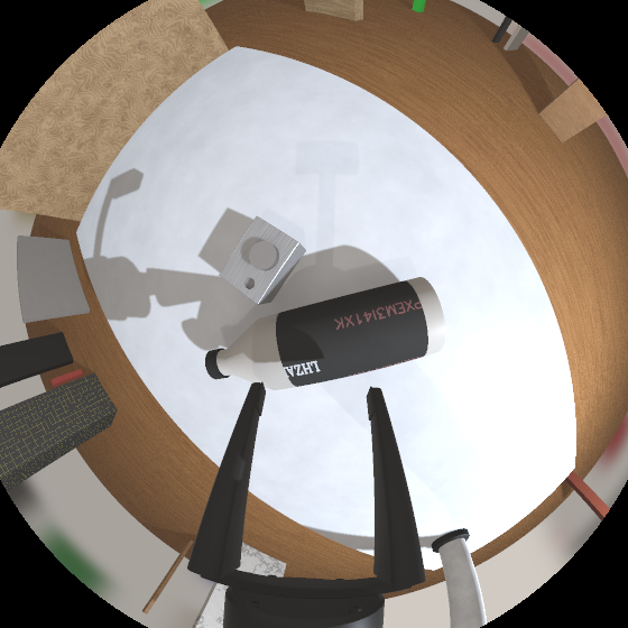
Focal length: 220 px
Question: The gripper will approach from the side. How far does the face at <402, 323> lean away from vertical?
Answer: 80°

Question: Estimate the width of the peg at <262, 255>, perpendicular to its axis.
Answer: 0.024 meters

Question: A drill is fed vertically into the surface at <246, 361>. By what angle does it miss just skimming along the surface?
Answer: 63°

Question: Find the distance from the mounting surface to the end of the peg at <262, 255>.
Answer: 0.009 meters

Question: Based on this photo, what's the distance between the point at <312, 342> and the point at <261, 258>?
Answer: 0.078 meters

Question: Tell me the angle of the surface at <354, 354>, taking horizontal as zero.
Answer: 14°

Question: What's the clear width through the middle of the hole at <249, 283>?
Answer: 0.010 meters

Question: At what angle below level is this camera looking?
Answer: 81°

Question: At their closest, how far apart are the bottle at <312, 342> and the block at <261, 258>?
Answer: 0.011 meters

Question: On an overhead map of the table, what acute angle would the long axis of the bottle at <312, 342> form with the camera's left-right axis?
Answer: 15°

